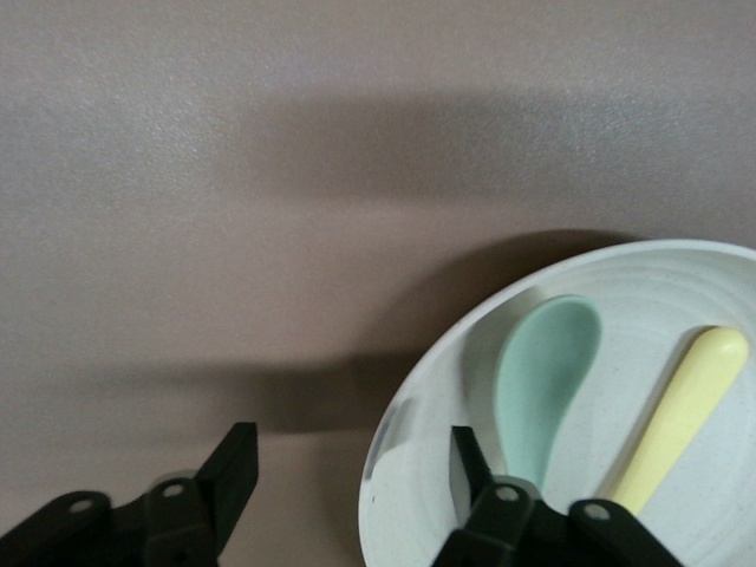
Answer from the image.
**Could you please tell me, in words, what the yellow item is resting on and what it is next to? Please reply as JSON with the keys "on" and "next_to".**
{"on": "white dish", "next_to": "pale green spoon"}

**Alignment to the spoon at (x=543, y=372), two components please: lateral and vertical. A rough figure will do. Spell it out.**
Right by seventy-one millimetres / up by thirty millimetres

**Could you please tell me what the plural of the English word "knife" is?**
The plural of "knife" is "knives".

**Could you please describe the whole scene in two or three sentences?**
A round white dish sits on a plain greyish-brown surface, partly cut off at the right of the view. It holds a pale green spoon and a pale yellow utensil whose far end is hidden. Two black gripper fingers reach in from the bottom edge, and soft shadows fall across the surface.

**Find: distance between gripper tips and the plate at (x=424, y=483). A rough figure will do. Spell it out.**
Forty millimetres

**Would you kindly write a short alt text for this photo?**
Black gripper fingers near a white dish holding a pale green spoon and a yellow utensil.

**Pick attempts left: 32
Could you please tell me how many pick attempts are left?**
32 pick attempts

